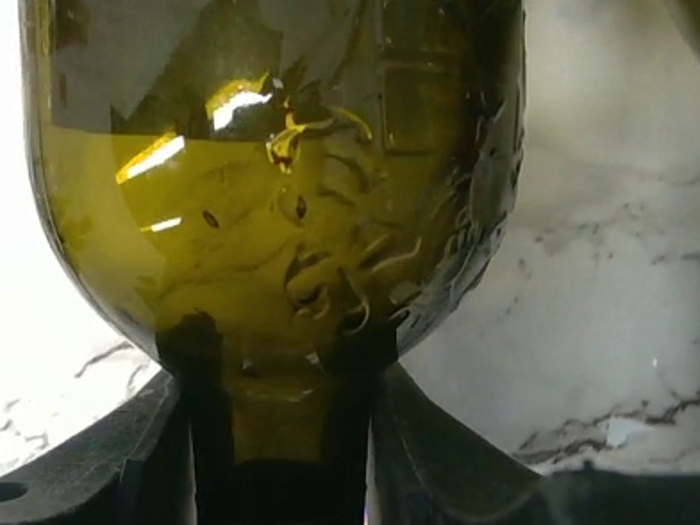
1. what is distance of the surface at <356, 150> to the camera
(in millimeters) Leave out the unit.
91
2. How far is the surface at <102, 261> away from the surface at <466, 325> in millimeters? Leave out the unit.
88
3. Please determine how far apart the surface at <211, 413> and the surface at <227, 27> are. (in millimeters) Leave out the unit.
57
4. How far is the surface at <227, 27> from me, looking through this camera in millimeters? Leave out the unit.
86
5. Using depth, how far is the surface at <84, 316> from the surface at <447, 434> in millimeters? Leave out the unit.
145
